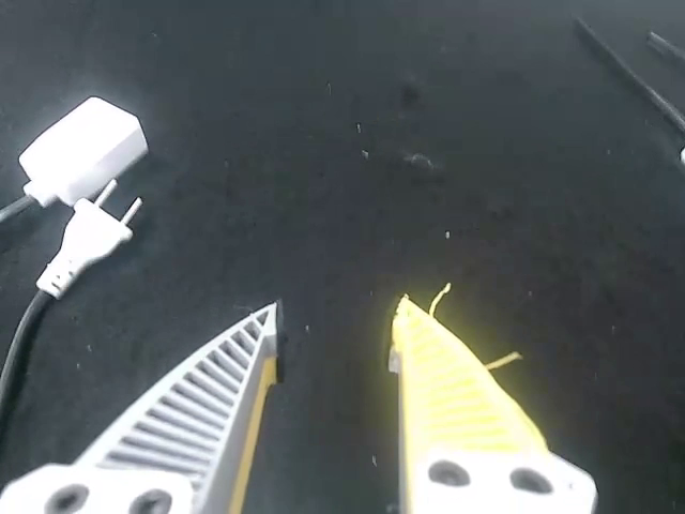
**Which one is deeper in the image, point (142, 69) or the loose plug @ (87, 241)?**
point (142, 69)

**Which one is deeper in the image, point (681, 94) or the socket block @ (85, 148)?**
point (681, 94)

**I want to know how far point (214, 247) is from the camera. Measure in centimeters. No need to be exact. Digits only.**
22

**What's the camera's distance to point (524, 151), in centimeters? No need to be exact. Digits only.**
28

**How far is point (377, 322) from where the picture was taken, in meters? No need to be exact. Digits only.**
0.20

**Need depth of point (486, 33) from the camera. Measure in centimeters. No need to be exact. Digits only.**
35

